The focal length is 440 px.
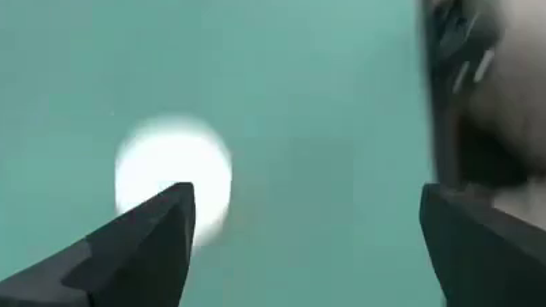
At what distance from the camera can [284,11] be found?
296 mm

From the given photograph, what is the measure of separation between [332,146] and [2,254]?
184mm

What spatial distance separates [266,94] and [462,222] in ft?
0.64

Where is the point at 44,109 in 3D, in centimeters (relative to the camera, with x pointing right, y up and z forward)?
(-11.9, 2.3, 22.6)

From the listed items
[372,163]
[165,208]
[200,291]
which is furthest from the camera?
[372,163]

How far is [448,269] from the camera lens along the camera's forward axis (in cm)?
9.5

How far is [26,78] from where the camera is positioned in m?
0.23

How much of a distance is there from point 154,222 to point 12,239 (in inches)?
6.33

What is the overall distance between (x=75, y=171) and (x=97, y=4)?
10.2 centimetres

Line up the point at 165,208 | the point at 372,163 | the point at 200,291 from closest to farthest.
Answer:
the point at 165,208, the point at 200,291, the point at 372,163

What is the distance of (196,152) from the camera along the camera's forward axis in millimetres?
246

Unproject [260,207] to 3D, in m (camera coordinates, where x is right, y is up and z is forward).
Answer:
(-0.007, -0.030, 0.249)

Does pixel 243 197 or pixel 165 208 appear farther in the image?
pixel 243 197

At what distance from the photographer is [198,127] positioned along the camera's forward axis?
25.1 cm

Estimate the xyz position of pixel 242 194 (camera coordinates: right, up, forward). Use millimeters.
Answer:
(-17, -23, 247)

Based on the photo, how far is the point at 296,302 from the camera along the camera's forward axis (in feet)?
0.79

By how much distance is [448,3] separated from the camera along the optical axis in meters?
0.34

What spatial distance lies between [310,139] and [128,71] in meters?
0.12

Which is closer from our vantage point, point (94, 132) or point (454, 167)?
point (94, 132)

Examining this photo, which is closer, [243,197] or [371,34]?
[243,197]

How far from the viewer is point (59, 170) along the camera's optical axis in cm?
22.0

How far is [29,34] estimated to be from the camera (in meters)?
0.23

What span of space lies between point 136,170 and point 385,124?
162mm
